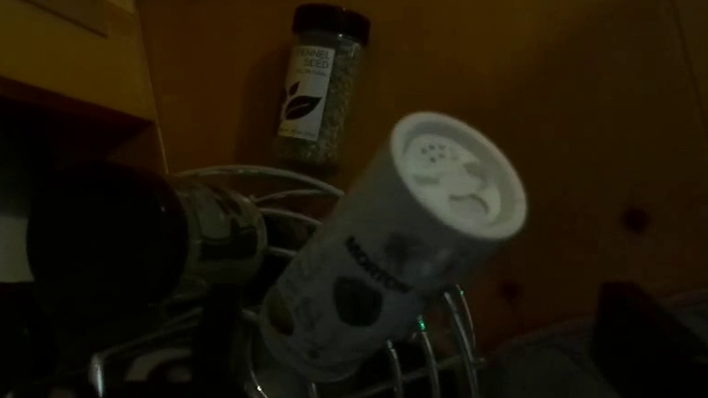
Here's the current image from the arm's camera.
<question>For the white spice bottle located at 366,272 and the fennel seed jar located at 323,85, whose distance to the camera is larger?</question>
<answer>fennel seed jar</answer>
<question>Which lies at a shorter distance from the camera: point 561,4 or point 25,2?</question>
<answer>point 25,2</answer>
<question>How far does the fennel seed jar located at 323,85 sit from the white spice bottle located at 366,272? [mm] Number only.</question>
<answer>207</answer>
<question>how far away is point 286,53 from the camera in this shot
[mm] Number only.</question>
<answer>417</answer>
<question>Calculate the distance from point 483,246 to point 352,154. [mm] Number only.</question>
<answer>244</answer>
